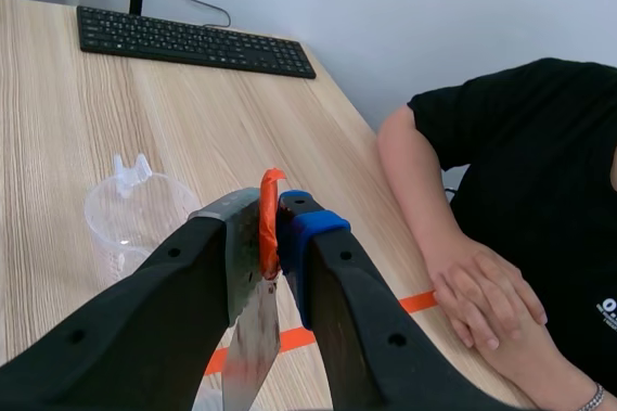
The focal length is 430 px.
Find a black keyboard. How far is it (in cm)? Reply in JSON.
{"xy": [107, 33], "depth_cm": 67.4}
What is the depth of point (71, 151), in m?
0.495
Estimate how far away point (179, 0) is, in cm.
97.3
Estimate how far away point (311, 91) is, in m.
0.806
